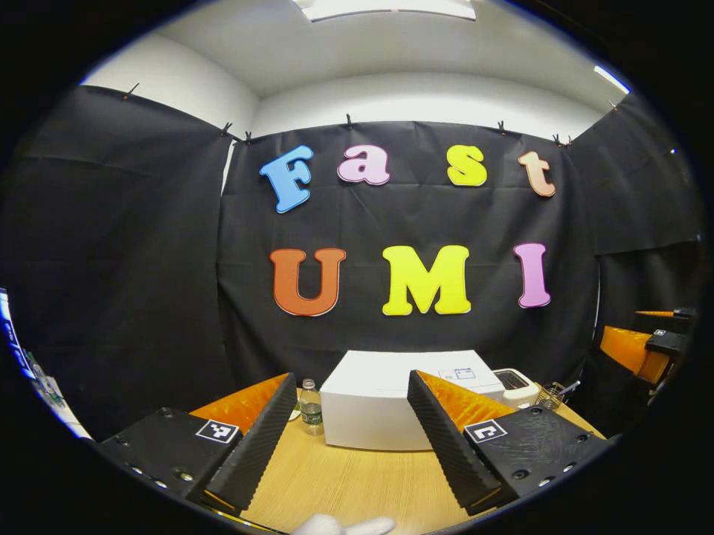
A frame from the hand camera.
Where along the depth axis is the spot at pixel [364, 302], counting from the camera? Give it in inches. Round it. 34 inches
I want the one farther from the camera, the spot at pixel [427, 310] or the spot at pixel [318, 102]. the spot at pixel [318, 102]
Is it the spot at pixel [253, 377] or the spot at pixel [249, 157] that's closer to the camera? the spot at pixel [253, 377]
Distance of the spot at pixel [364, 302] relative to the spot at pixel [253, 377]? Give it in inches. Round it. 24 inches
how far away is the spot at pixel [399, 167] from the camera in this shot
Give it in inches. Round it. 35 inches
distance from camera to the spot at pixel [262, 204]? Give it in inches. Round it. 37 inches
